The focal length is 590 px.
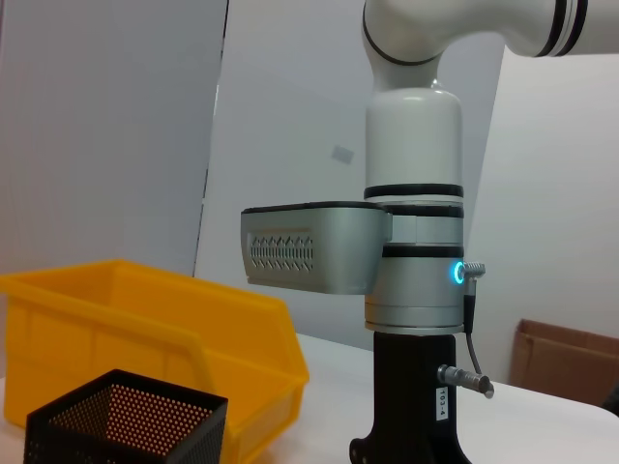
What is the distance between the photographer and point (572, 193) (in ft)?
7.686

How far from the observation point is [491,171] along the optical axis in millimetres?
2372

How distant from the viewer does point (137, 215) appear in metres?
0.733

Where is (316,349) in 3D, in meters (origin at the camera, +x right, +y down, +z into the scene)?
(0.018, 0.151, 0.775)

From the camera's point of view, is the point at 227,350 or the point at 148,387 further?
the point at 227,350

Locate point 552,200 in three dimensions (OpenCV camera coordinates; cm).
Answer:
(99.0, -13.6, 235.9)

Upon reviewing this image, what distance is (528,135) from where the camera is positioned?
2.324m

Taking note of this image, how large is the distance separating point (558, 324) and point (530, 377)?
264 mm

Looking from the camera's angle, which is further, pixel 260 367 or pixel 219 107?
pixel 219 107

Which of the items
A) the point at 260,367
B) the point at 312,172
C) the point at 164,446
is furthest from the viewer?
the point at 312,172

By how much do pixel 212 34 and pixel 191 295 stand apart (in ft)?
1.470

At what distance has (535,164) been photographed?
92.08 inches

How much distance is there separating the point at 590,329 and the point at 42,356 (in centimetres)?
242.9

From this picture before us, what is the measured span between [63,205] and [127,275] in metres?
0.107

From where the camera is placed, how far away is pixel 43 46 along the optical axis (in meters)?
0.533

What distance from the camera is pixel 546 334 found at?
2483 mm

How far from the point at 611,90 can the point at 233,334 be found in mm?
2217

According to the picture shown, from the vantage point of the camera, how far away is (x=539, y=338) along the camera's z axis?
2489mm

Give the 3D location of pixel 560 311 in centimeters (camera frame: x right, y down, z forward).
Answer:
(105.2, 31.6, 243.3)

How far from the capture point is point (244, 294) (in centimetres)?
52.5

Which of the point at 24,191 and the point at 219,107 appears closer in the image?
the point at 24,191

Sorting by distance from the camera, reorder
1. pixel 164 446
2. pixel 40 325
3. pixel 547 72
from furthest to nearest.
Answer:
pixel 547 72 → pixel 40 325 → pixel 164 446

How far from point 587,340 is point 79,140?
2374mm
